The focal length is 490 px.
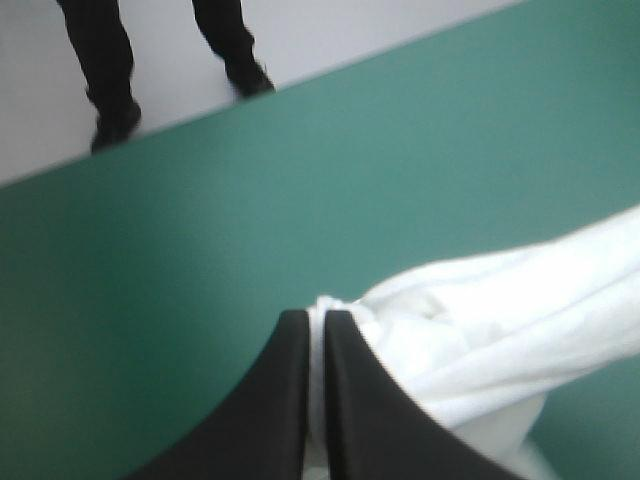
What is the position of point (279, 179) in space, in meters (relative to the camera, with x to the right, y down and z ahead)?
(-0.043, -0.042, 0.579)

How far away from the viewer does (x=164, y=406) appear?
454mm

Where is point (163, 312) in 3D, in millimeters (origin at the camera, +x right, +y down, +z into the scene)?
(-154, 98, 501)

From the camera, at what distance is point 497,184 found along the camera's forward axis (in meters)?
0.559

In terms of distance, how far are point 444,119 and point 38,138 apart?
1.496m

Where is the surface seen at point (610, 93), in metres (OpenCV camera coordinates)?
(0.365, -0.151, 0.620)

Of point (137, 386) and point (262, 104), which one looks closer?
point (137, 386)

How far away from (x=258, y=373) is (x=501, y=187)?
0.522 m

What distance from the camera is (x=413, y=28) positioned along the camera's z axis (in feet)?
5.698

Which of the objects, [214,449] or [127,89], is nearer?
[214,449]

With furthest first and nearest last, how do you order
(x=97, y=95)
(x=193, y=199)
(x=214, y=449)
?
(x=97, y=95) > (x=193, y=199) > (x=214, y=449)

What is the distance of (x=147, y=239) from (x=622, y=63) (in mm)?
629

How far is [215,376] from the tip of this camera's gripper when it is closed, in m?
0.377

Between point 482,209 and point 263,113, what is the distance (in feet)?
0.961

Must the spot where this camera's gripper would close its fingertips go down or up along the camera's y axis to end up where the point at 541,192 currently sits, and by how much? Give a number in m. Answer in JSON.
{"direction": "up", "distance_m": 0.057}

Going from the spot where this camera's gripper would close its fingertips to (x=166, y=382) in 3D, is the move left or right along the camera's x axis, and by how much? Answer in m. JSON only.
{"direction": "left", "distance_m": 0.141}

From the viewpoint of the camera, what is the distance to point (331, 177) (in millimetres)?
577

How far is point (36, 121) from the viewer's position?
5.527 feet

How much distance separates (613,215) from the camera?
53.3 centimetres

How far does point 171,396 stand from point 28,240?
0.822ft

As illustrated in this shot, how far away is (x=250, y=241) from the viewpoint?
0.538 metres

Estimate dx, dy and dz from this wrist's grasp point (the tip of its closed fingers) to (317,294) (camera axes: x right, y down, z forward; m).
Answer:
(0.000, 0.049, 0.381)

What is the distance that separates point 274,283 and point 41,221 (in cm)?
28.1

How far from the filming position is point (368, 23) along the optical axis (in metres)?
1.764

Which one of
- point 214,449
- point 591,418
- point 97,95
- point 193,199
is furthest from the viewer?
point 97,95

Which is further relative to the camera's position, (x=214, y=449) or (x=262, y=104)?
(x=262, y=104)

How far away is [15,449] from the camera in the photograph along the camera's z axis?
1.452 feet
